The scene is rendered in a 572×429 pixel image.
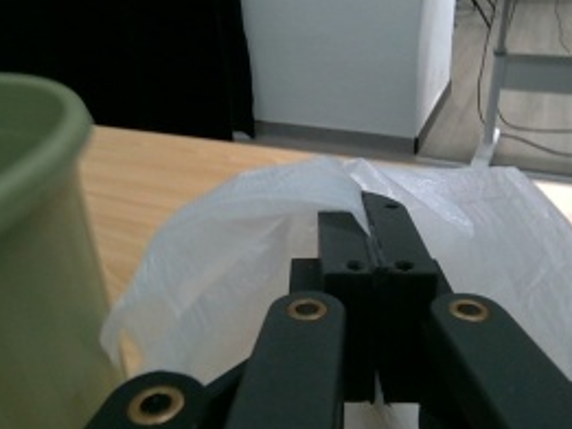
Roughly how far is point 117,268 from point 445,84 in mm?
2247

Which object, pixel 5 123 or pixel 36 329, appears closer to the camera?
pixel 36 329

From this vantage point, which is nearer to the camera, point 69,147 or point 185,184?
point 69,147

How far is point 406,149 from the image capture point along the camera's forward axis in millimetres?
1921

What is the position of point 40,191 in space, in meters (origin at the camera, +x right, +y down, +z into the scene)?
(-0.085, -0.008, 0.170)

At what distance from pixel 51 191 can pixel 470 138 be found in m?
2.006

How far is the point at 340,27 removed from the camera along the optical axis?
1794mm

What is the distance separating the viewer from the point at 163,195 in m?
0.542

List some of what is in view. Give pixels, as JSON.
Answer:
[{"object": "bag", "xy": [511, 239]}]

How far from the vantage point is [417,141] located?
1.912 m

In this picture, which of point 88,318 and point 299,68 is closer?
point 88,318

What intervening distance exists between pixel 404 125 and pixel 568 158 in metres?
0.640

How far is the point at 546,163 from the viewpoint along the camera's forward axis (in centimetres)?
175.0

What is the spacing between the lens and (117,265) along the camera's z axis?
0.440 m

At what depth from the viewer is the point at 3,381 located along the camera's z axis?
17.7 cm

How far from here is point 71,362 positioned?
0.207m

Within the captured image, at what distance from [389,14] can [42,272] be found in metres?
1.753

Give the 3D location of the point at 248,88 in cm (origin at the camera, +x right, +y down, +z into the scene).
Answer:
(-15.7, -54.4, 205.7)
